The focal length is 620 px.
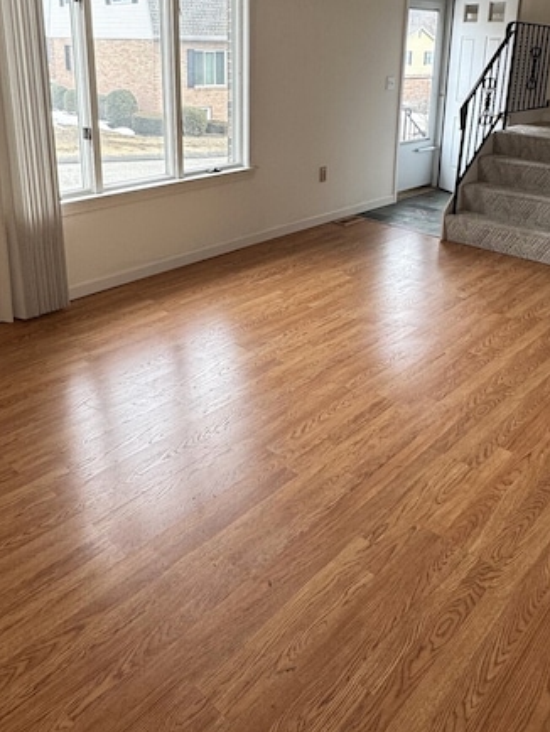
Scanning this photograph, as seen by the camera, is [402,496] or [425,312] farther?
[425,312]

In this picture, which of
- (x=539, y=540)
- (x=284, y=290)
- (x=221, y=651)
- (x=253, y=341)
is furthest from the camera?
(x=284, y=290)

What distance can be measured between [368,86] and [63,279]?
3339 mm

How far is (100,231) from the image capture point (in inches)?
152

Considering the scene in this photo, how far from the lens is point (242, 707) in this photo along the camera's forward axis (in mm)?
1710

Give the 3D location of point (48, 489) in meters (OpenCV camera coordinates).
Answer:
(-0.80, 0.41, 2.38)

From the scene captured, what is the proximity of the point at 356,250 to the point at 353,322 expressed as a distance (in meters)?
1.37

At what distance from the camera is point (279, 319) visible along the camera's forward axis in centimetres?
365

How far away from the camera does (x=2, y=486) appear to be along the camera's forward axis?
7.86 feet

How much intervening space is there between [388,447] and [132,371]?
50.9 inches

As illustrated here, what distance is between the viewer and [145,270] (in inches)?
166

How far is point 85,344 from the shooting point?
11.1ft

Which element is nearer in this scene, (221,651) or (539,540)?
(221,651)

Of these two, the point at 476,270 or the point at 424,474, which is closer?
the point at 424,474

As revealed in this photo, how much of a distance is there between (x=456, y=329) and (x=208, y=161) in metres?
2.14

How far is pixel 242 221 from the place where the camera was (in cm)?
472

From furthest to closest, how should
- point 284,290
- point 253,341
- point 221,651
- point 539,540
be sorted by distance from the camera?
1. point 284,290
2. point 253,341
3. point 539,540
4. point 221,651

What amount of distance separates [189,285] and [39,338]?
1.06m

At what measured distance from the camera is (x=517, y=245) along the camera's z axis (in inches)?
182

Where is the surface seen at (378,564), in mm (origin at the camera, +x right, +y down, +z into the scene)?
(321, 576, 2096)

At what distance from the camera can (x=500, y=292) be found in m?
4.03

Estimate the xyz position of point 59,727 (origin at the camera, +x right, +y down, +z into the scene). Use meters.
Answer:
(-0.49, 0.80, 1.67)

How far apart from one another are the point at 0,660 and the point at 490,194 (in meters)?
4.48
